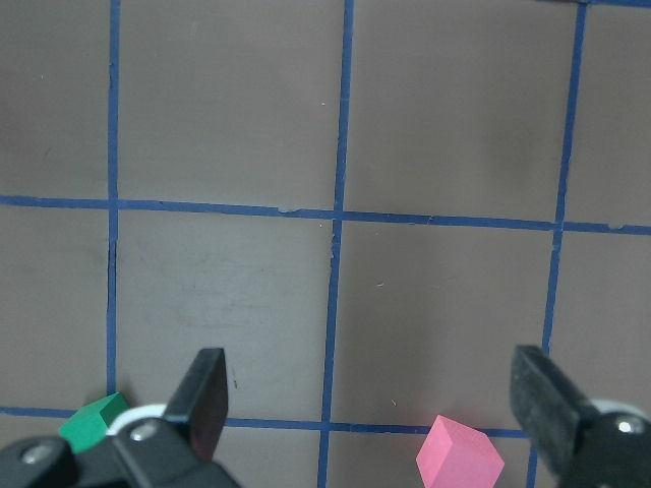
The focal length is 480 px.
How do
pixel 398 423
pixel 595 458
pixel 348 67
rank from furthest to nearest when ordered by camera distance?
pixel 398 423 → pixel 348 67 → pixel 595 458

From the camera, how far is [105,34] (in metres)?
0.483

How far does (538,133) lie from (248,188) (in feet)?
1.021

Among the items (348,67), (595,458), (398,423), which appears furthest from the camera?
(398,423)

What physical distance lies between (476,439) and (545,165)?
301 mm

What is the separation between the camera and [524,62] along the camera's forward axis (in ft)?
1.621

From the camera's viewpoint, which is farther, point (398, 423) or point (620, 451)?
point (398, 423)

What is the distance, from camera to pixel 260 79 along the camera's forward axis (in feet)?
1.611

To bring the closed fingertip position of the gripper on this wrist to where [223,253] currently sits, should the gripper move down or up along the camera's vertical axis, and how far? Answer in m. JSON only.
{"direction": "up", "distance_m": 0.027}

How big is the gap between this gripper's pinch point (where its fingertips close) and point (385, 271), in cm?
35.7

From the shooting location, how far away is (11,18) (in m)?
0.479

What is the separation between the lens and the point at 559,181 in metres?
0.507

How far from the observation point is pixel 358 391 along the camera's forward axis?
526 millimetres

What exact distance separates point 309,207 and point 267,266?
7.8cm

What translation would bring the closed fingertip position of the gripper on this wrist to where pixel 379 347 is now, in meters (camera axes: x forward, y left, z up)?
(0.362, -0.039, -0.076)

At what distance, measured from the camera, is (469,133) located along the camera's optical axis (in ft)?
1.642

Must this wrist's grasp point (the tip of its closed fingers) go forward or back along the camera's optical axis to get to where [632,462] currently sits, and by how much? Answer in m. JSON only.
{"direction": "back", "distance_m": 0.072}

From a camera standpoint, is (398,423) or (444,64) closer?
(444,64)

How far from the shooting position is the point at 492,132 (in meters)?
0.501

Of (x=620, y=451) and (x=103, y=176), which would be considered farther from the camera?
(x=103, y=176)

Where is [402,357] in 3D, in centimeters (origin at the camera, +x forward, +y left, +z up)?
(52.3, -7.5, -12.7)

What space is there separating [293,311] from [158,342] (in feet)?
0.495

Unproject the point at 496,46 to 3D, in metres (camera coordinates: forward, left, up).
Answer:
(0.492, -0.169, 0.203)

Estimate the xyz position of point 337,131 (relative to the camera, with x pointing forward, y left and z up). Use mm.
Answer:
(498, -4, 116)

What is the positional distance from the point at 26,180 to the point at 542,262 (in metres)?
0.555

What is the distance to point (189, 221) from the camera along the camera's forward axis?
0.504m

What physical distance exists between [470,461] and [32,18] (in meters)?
0.628
